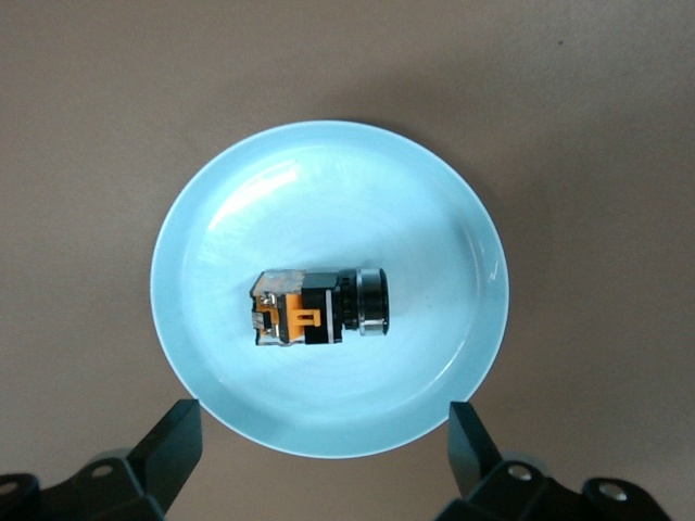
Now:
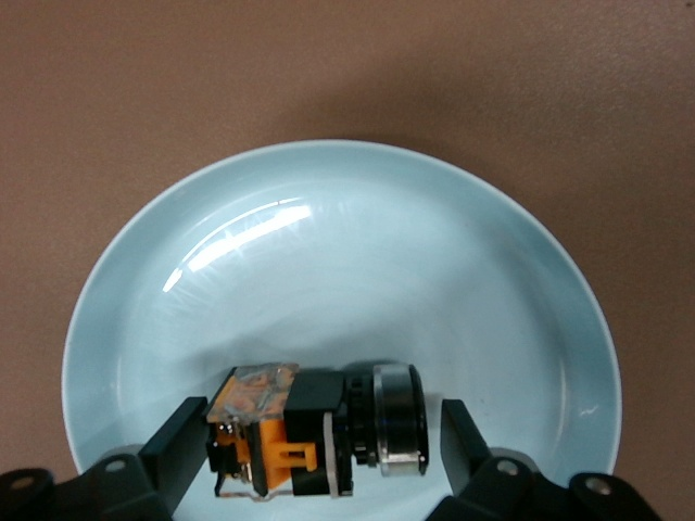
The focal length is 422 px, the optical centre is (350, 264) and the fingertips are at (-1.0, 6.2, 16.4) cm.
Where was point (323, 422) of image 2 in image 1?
[326, 295]
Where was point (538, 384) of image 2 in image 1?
[462, 289]
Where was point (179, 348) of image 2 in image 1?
[224, 259]
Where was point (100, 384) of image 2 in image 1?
[172, 284]
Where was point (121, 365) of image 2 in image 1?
[184, 271]
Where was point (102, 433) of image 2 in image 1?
[172, 318]
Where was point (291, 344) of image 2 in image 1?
[301, 257]
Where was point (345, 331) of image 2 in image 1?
[338, 248]
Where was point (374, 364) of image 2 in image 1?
[356, 268]
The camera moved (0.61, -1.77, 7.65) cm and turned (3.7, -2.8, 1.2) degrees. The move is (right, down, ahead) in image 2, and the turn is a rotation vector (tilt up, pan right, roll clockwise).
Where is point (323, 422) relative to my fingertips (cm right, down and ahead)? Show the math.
Match in image 1: (326, 295)
Lens distortion: small
Corrected for the turn = (326, 295) rotated by (-3.7, 2.8, -1.2) degrees = (348, 323)
Parallax in y = 323 - 422 = -99 px
Pixels from centre = 323 - 264 = 59 px
Depth = (focal length * move down - pixels from centre * move ahead) / parallax = (422 * (-1.77) - 59 * 7.65) / (-99) = (-746.94 - 451.35) / (-99) = -1198.29 / (-99) = 12.1 cm
Right of the camera = (x - centre x) * depth / focal length = (323 - 350) * 12.1 / 422 = -0.8 cm
Down from the camera = (y - centre y) * depth / focal length = (422 - 264) * 12.1 / 422 = 4.5 cm
From the fingertips = (right, down, depth) - fingertips = (-0.8, 4.5, 12.1) - (-1.0, 6.2, 16.4) = (0.2, -1.7, -4.3) cm
Is that point where the fingertips would close? no
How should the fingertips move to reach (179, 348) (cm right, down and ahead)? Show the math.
Match in image 1: (224, 259)
Lens distortion: small
Corrected for the turn = (224, 259) rotated by (-3.7, 2.8, -1.2) degrees = (246, 289)
Parallax in x = 246 - 179 = 67 px
Pixels from centre = 246 - 350 = -104 px
Depth = (focal length * move right - pixels from centre * move ahead) / parallax = (422 * 0.61 - (-104) * 7.65) / 67 = (257.42 - (-795.6)) / 67 = 1053.02 / 67 = 15.7 cm
Right of the camera = (x - centre x) * depth / focal length = (179 - 350) * 15.7 / 422 = -6.4 cm
Down from the camera = (y - centre y) * depth / focal length = (348 - 264) * 15.7 / 422 = 3.1 cm
From the fingertips = (right, down, depth) - fingertips = (-6.4, 3.1, 15.7) - (-1.0, 6.2, 16.4) = (-5.4, -3.1, -0.7) cm
Is that point where the fingertips would close? no
